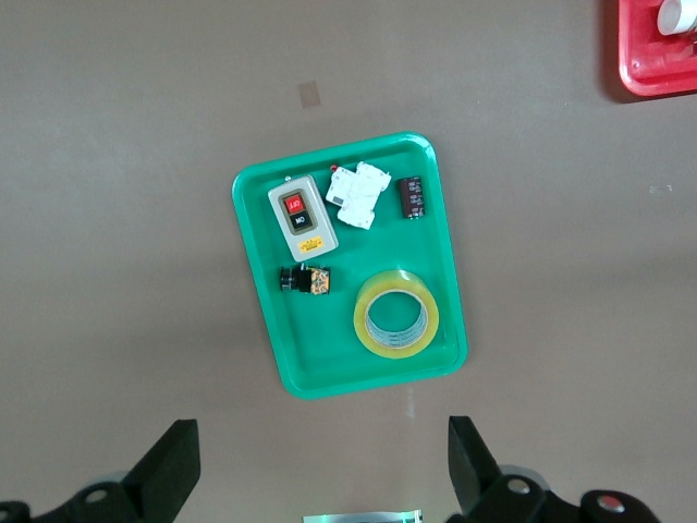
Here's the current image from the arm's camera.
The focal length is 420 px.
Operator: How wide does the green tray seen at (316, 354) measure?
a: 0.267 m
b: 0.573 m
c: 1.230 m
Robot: a
